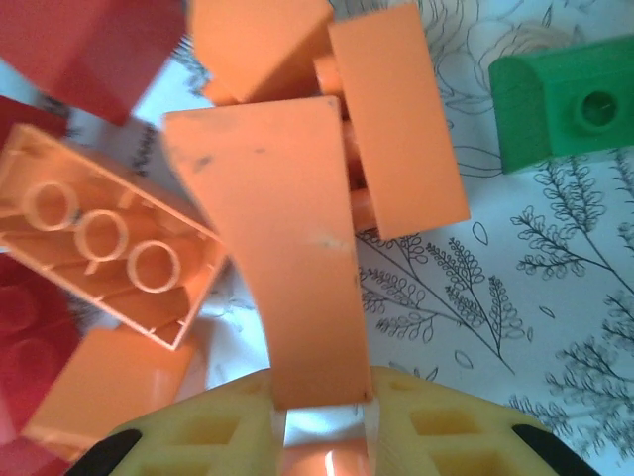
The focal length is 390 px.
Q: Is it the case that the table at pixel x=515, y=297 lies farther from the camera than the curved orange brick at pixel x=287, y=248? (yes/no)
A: Yes
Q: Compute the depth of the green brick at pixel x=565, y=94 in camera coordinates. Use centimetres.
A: 8.1
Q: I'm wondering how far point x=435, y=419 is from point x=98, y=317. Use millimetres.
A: 105
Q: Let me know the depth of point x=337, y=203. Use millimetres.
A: 79
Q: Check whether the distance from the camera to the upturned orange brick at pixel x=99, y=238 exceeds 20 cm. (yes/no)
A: No
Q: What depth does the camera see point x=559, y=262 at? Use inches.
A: 4.3
